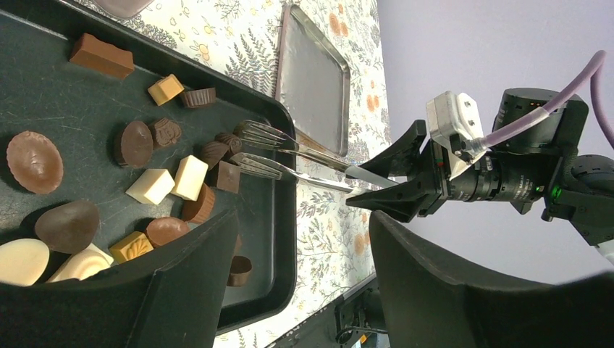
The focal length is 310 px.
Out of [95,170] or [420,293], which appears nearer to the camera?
[420,293]

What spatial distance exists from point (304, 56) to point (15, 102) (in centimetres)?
35.9

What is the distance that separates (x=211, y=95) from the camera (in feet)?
0.95

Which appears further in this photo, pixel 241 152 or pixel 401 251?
pixel 241 152

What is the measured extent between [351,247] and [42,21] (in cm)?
47.7

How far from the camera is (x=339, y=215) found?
51.7cm

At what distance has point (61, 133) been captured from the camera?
20.9 cm

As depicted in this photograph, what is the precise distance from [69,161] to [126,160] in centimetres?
3.4

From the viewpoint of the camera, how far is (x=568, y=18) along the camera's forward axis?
0.62 meters

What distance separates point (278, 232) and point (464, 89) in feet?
1.97

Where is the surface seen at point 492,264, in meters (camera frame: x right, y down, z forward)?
(0.423, 0.199, 0.708)

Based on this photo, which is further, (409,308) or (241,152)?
(241,152)

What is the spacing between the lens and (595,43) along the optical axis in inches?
23.66

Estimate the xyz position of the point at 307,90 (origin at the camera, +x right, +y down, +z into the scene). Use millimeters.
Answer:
(-2, -130, 468)

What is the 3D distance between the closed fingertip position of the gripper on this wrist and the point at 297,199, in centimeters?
27.8

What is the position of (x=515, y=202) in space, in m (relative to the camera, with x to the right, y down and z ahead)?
(0.231, 0.028, 0.343)

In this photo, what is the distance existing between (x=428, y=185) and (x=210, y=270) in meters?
0.24

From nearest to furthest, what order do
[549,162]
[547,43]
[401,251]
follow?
[401,251], [549,162], [547,43]

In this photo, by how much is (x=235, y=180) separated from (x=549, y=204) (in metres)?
0.32

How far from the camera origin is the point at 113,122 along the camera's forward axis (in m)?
0.24

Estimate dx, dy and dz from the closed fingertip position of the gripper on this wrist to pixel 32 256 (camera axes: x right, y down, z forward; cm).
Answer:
(-15.7, 2.7, 2.9)

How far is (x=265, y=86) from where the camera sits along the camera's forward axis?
15.44 inches

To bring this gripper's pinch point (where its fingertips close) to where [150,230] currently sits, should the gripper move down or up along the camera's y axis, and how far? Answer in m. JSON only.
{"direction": "down", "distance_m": 0.022}

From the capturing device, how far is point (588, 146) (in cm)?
61.0

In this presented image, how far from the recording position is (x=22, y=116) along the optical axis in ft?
0.63

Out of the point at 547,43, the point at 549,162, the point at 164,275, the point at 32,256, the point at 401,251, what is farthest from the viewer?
the point at 547,43

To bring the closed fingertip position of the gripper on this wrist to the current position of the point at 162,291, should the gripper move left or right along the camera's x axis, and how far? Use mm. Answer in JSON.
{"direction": "left", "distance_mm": 32}
